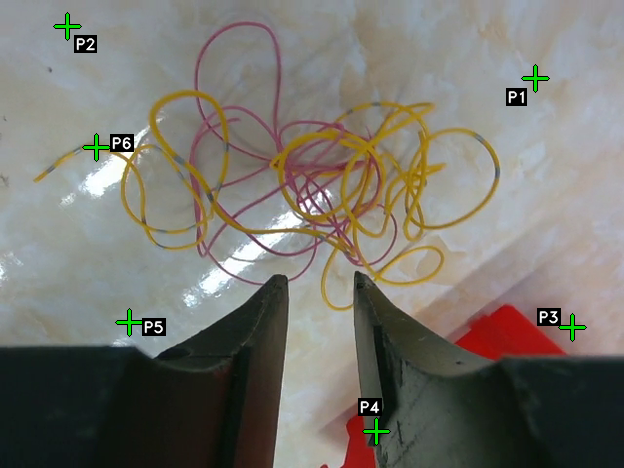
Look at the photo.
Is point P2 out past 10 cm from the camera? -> Yes
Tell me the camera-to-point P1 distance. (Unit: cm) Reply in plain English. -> Looks like 19.1 cm.
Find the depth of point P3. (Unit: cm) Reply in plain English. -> Somewhere near 29.9 cm.
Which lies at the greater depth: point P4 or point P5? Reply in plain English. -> I'd go with point P5.
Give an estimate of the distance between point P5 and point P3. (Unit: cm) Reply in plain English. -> Roughly 31.8 cm.
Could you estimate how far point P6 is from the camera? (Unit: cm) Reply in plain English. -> Roughly 15.4 cm from the viewpoint.
